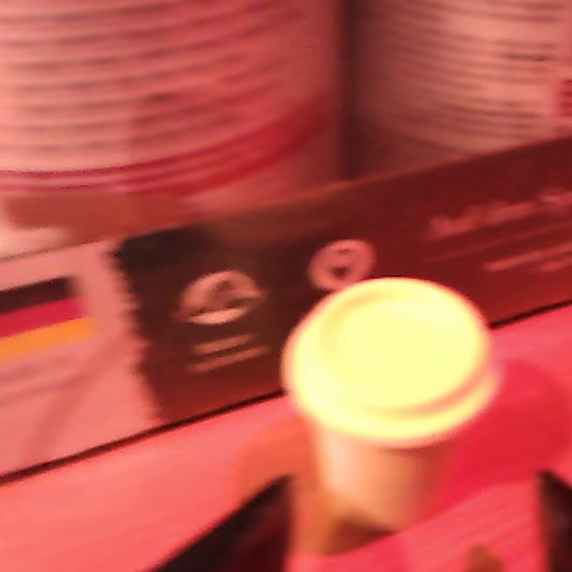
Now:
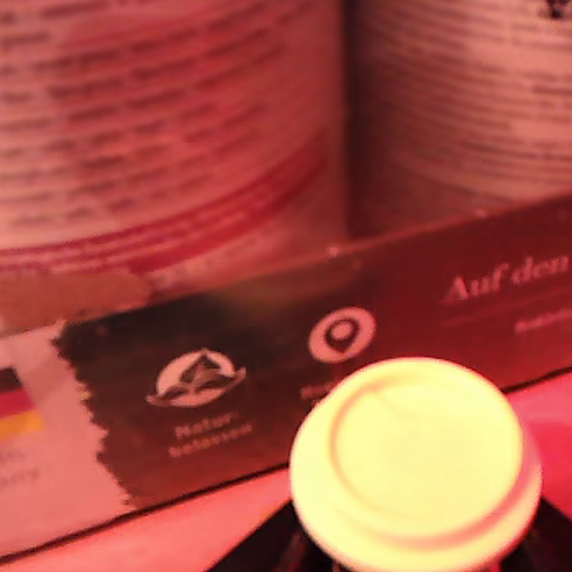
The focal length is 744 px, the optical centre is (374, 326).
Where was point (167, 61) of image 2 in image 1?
[212, 14]
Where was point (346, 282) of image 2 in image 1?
[344, 215]
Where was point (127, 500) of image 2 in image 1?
[157, 413]
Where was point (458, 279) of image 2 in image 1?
[436, 218]
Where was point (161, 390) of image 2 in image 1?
[192, 307]
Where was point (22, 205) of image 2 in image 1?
[91, 133]
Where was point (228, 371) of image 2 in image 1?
[248, 292]
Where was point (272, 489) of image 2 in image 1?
[280, 408]
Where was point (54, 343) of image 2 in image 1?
[109, 255]
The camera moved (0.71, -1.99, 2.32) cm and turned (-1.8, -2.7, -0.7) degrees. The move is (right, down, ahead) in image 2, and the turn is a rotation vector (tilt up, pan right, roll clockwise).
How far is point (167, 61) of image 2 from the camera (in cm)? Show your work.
In image 1: (212, 14)
Lens distortion: small
With the camera's turn undone = (212, 14) rotated by (1.8, 2.7, 0.7) degrees = (250, -13)
Shift in x = 250 - 167 = 83 px
Pixels from centre = 250 - 374 = -124 px
Depth = (focal length * move right - pixels from centre * move ahead) / shift = (744 * 0.71 - (-124) * 2.32) / 83 = (528.24 - (-287.68)) / 83 = 815.92 / 83 = 9.8 cm
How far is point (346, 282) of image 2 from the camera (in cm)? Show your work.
In image 1: (344, 215)
Lens distortion: small
With the camera's turn undone = (344, 215) rotated by (1.8, 2.7, 0.7) degrees = (381, 191)
Shift in y = 191 - 282 = -91 px
Pixels from centre = 191 - 326 = -135 px
Depth = (focal length * move down - pixels from centre * move ahead) / shift = (744 * (-1.99) - (-135) * 2.32) / (-91) = (-1480.56 - (-313.2)) / (-91) = -1167.36 / (-91) = 12.8 cm
